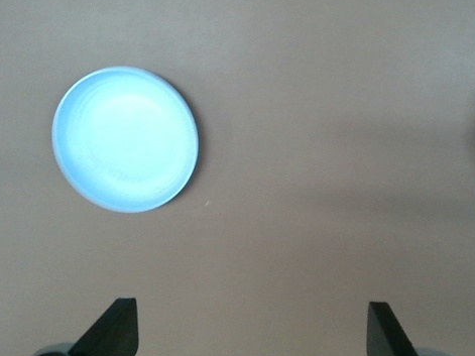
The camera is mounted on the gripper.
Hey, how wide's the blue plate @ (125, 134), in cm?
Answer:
My estimate is 20.0 cm.
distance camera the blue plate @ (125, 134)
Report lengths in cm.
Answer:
I'd estimate 55.3 cm.
